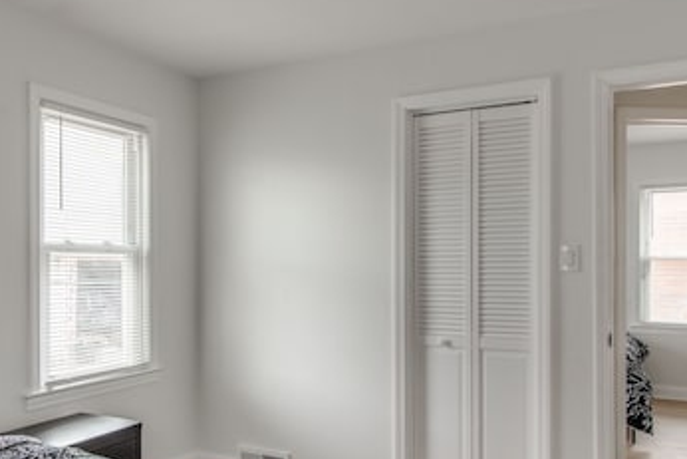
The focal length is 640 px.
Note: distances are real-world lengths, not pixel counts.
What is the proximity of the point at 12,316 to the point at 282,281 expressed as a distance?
1548mm

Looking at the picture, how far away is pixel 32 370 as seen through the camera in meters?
2.99

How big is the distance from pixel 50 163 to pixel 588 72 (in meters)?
2.70

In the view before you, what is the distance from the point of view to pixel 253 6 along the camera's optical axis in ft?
10.3

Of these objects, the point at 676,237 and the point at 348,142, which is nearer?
the point at 348,142

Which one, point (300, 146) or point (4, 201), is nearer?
point (4, 201)

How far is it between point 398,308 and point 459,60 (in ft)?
4.47

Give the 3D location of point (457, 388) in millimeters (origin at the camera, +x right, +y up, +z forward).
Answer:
(629, -888, 3493)

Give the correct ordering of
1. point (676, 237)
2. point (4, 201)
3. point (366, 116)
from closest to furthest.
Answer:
point (4, 201) → point (366, 116) → point (676, 237)

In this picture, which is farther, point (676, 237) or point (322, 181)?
point (676, 237)

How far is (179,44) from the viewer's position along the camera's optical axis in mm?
3630

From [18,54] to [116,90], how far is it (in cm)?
61

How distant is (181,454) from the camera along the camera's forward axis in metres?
3.93

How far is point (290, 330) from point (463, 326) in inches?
41.5

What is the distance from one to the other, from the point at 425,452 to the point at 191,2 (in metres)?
2.64

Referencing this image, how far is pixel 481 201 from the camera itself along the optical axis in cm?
348

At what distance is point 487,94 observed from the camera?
342 cm

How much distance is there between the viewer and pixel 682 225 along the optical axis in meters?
6.76

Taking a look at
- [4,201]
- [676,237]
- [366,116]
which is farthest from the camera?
[676,237]

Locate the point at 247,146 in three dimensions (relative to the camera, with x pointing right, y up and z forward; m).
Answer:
(-0.61, 0.51, 4.07)

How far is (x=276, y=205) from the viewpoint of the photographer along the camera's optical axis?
395cm

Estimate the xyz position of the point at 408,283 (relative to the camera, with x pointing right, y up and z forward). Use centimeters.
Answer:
(35, -31, 356)

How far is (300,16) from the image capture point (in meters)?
3.27
